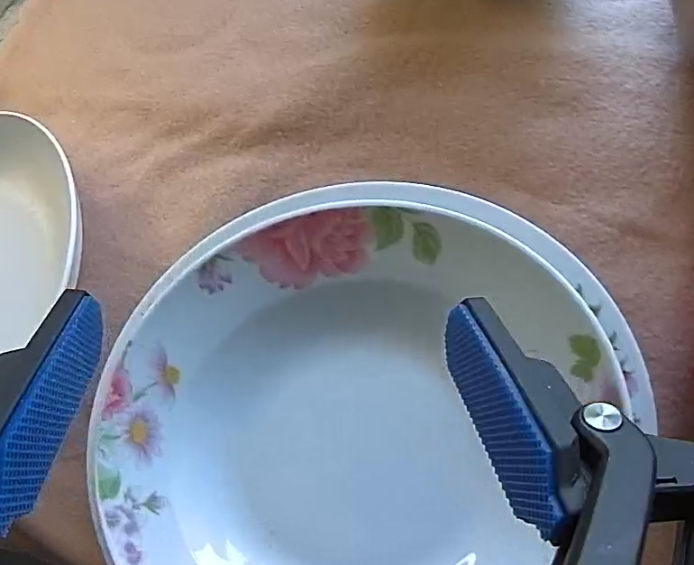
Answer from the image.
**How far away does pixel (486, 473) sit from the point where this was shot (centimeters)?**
17.6 centimeters

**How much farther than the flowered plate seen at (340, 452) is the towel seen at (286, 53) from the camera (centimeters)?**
6.2 centimeters

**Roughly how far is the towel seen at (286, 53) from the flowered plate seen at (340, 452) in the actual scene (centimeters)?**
18.2 centimeters

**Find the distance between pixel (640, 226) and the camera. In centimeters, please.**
19.7 centimeters

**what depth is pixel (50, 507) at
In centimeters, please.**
21.6 centimeters

